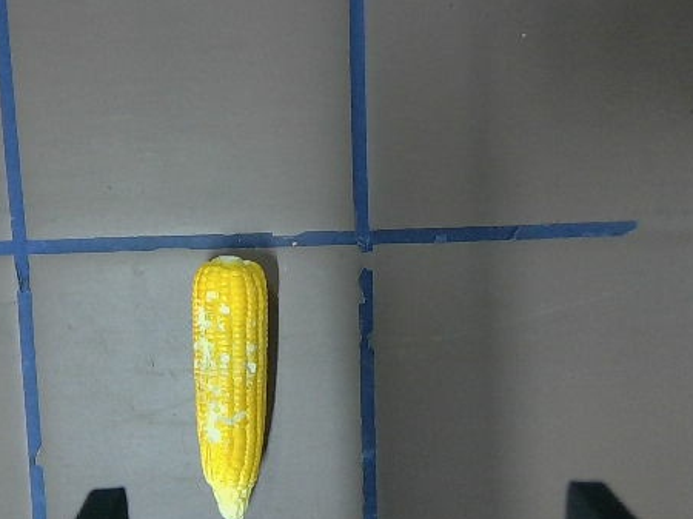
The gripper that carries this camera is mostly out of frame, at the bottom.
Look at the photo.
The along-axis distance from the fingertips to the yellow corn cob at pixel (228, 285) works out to 291 millimeters.
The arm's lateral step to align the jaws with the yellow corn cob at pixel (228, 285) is 51 millimeters to the left.
